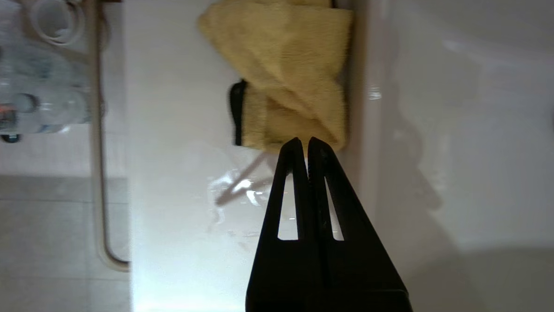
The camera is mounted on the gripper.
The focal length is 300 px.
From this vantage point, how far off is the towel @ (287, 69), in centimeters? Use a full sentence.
From where the picture was taken, the towel @ (287, 69) is about 25.6 cm away.
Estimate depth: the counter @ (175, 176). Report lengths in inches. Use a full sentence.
From where the picture was taken, the counter @ (175, 176) is about 12.4 in away.
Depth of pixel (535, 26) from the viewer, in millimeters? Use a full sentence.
Looking through the camera, pixel (535, 26) is about 315 mm away.
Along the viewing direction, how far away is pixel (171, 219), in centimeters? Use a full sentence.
The z-distance from the camera to pixel (171, 219) is 31.6 cm.
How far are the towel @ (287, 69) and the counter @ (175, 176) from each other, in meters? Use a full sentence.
A string stretched from the towel @ (287, 69) to the counter @ (175, 176) would measure 0.159 m.
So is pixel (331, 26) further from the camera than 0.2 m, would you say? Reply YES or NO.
YES.
